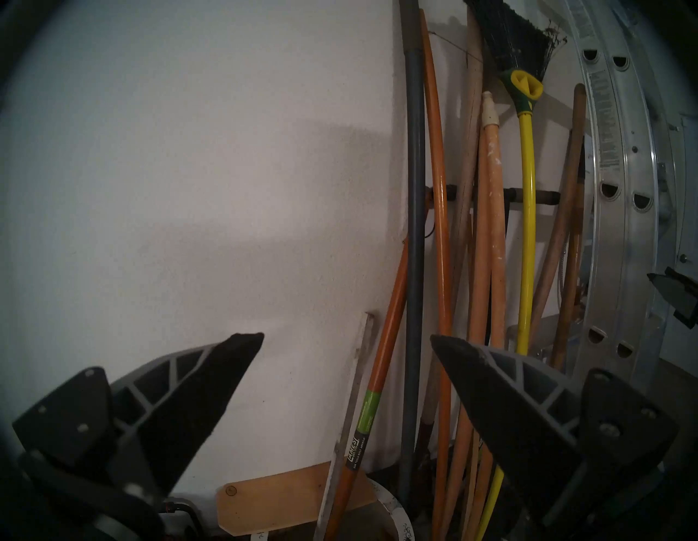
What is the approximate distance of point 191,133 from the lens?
36.5cm

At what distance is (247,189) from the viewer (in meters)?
0.42

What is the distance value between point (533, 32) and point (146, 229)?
0.89m

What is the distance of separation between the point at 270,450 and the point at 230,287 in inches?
16.47

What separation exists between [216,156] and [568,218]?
72.5 cm

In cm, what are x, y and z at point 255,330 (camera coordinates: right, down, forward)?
(-17.1, 11.6, 48.8)

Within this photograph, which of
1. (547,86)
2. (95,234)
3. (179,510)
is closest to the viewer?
(95,234)

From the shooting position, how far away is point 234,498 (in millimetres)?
532

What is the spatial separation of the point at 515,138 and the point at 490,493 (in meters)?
0.87

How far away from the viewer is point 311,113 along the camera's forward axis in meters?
0.42

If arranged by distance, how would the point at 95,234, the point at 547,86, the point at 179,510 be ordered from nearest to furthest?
the point at 95,234 → the point at 179,510 → the point at 547,86

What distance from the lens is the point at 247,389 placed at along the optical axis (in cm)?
51.5

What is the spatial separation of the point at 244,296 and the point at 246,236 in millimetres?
108

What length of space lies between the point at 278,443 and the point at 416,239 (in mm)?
556

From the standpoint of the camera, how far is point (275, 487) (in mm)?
574

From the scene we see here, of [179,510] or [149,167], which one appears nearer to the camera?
[149,167]

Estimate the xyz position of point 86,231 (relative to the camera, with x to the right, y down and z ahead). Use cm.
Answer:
(-40.3, -5.8, 34.1)

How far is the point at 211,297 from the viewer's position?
44.3cm

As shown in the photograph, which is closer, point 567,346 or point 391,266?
point 391,266

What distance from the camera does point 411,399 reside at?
526mm

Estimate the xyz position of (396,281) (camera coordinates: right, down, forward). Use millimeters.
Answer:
(97, 24, 518)

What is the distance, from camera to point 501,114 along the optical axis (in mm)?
562

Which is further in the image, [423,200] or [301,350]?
[301,350]
